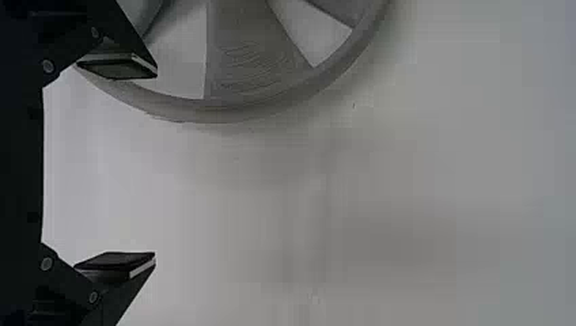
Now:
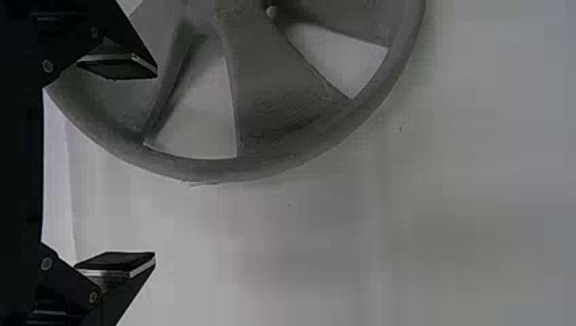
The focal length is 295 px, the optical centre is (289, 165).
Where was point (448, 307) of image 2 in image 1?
[363, 260]
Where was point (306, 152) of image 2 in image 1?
[265, 106]
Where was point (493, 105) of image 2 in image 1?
[433, 99]
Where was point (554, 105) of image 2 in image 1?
[479, 108]
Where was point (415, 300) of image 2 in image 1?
[337, 251]
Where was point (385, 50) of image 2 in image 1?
[349, 30]
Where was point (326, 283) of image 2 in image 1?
[265, 227]
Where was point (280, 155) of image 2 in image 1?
[242, 104]
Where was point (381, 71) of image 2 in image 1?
[343, 47]
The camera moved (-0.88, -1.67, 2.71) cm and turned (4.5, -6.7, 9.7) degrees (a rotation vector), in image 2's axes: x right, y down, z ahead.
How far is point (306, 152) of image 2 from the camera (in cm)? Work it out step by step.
Match in image 1: (265, 106)
Lens distortion: small
With the camera's turn undone = (265, 106) rotated by (-4.5, 6.7, -9.7) degrees = (292, 132)
Parallax in y = 132 - 152 = -20 px
Pixels from centre = 132 - 165 = -33 px
Depth = (focal length * move down - pixels from centre * move ahead) / parallax = (295 * (-1.67) - (-33) * 2.71) / (-20) = (-492.65 - (-89.43)) / (-20) = -403.22 / (-20) = 20.2 cm
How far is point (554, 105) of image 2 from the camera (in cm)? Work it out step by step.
Match in image 1: (479, 108)
Lens distortion: small
With the camera's turn undone = (479, 108) rotated by (-4.5, 6.7, -9.7) degrees = (516, 92)
Parallax in x = 516 - 554 = -38 px
Pixels from centre = 516 - 289 = 227 px
Depth = (focal length * move right - pixels from centre * move ahead) / parallax = (295 * (-0.88) - 227 * 2.71) / (-38) = (-259.6 - 615.17) / (-38) = -874.77 / (-38) = 23.0 cm
